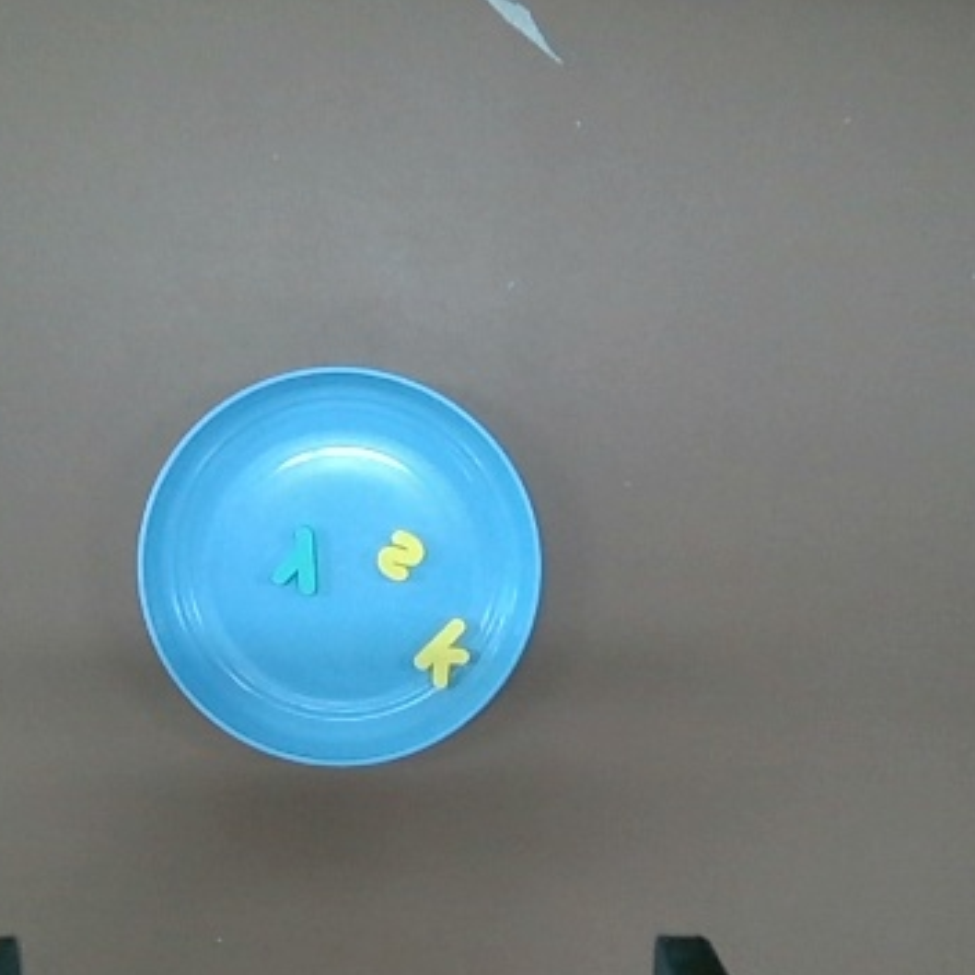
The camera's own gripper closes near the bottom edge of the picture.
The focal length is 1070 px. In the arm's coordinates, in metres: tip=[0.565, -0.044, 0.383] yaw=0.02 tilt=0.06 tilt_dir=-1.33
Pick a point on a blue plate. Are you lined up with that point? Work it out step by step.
Blue plate: pixel (341, 545)
Where the gripper would land: (380, 571)
Gap right in the picture ~ -0.020 m
Gap up in the picture ~ 0.013 m
Picture right, in the arm's axes = (cos(yaw), sin(yaw)) = (cos(0.02), sin(0.02)) = (1.000, 0.020)
Picture up, in the arm's axes = (-sin(yaw), cos(yaw)) = (-0.020, 1.000)
Move = gap right * picture right + gap up * picture up = -0.020 * (1.000, 0.020) + 0.013 * (-0.020, 1.000) = (-0.020, 0.013) m
New position = tip + move = (0.565, -0.044) + (-0.020, 0.013) = (0.545, -0.031) m
Distance to move = sqrt((-0.020)**2 + 0.013**2) = 0.024 m
Lined up (within 0.02 m)? 0.024 >= 0.02, so no
